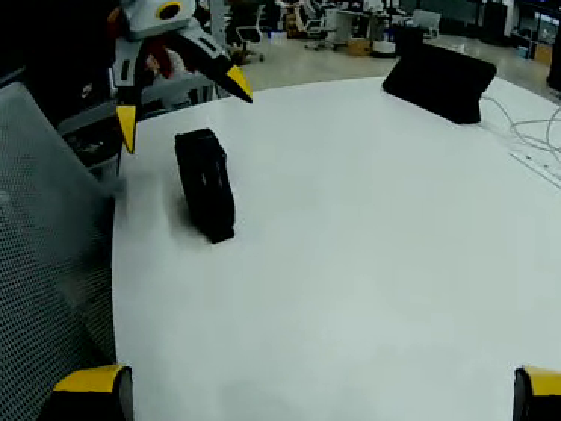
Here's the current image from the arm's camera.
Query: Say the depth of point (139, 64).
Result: 29.4cm
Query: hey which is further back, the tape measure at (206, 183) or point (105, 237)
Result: point (105, 237)
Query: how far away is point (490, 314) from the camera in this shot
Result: 21.5cm
